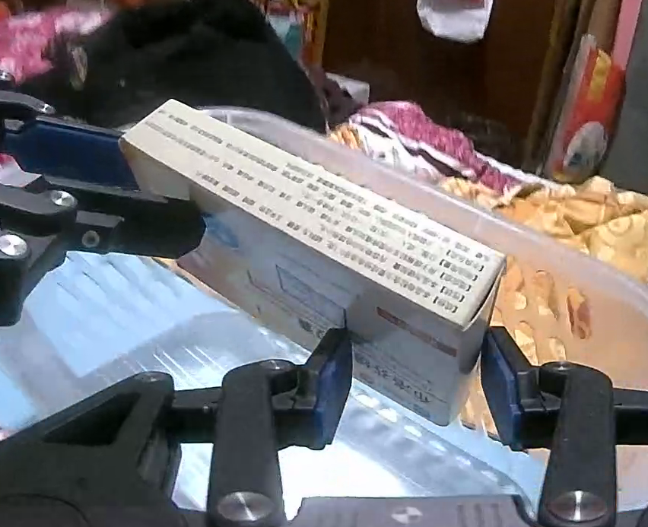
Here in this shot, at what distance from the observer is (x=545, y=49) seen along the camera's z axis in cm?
203.2

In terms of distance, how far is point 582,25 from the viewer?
2105mm

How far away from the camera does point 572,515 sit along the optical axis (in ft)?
0.18

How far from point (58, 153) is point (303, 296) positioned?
9.1 cm

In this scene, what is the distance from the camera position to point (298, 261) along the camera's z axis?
0.459ft

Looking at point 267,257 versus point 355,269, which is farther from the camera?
point 267,257

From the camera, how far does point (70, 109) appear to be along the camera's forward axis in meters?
1.12

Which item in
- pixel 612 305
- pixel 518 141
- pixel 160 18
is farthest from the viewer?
pixel 518 141

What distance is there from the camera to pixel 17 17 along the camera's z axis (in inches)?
75.74

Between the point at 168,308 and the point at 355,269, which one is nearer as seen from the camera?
the point at 355,269

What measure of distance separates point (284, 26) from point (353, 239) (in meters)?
2.55

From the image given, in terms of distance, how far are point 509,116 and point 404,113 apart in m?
1.16

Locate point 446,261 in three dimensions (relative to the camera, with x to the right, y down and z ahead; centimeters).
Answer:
(2.6, 0.0, 12.2)

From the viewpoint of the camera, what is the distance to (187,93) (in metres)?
1.21

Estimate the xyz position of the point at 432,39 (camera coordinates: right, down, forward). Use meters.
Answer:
(0.451, -0.965, 2.287)

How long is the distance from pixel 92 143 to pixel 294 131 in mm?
154

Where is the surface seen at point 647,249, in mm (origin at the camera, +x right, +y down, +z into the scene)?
(577, -15, 905)

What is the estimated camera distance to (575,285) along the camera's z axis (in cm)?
22.2

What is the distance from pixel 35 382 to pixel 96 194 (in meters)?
0.22

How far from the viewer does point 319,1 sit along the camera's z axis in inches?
98.81

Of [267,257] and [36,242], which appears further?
[267,257]

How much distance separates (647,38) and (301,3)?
1619mm

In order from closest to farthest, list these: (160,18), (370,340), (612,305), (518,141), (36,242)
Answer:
(36,242), (370,340), (612,305), (160,18), (518,141)
